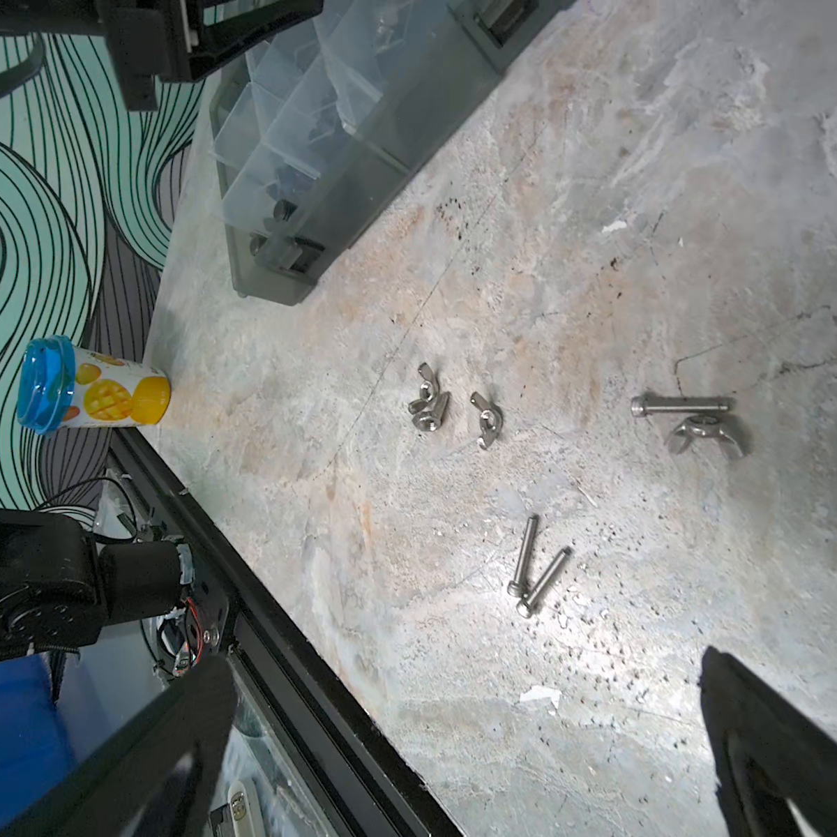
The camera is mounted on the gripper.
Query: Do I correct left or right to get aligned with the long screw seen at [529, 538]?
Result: right
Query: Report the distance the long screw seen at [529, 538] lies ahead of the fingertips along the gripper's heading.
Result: ~4.4 in
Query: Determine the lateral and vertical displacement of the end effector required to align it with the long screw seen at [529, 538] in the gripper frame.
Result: right by 1.4 in, down by 2.4 in
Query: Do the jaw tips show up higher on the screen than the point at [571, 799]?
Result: yes
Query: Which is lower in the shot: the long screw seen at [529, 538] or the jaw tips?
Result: the jaw tips
